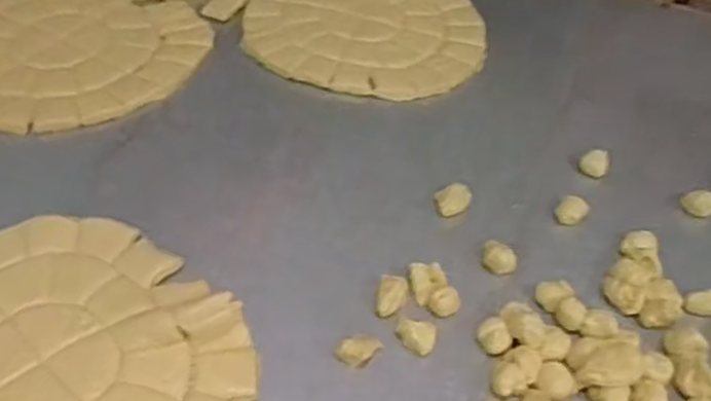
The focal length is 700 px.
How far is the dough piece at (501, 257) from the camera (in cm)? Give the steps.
Opposite edges: (481, 258), (517, 258)
Real span ≈ 3.3 cm
Span in pixels = 517 − 481 = 36 px
Distance = focal length × real span ÷ span in pixels = 700 × 3.3 ÷ 36 = 64.2 cm
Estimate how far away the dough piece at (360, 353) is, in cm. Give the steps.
Opposite edges: (335, 348), (380, 348)
Real span ≈ 3.6 cm
Span in pixels = 380 − 335 = 45 px
Distance = focal length × real span ÷ span in pixels = 700 × 3.6 ÷ 45 = 56.0 cm
